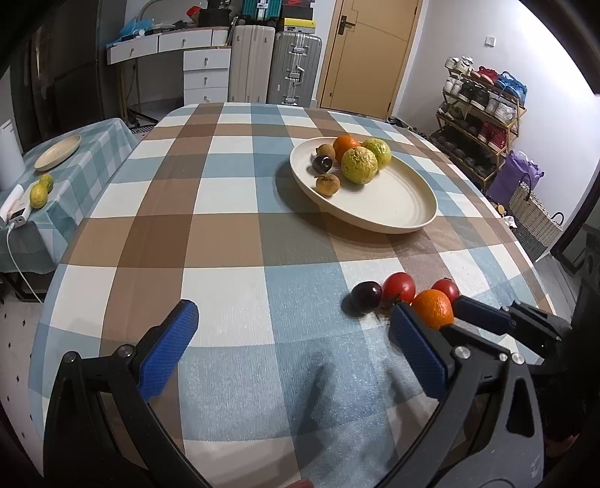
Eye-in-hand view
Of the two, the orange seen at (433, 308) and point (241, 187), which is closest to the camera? the orange seen at (433, 308)
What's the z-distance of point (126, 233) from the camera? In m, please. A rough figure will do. 0.21 m
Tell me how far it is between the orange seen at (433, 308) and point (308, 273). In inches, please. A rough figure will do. 5 in
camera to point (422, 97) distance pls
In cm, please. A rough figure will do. 226 cm
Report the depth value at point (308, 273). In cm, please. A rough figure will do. 22 cm
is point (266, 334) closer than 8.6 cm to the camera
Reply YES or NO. NO
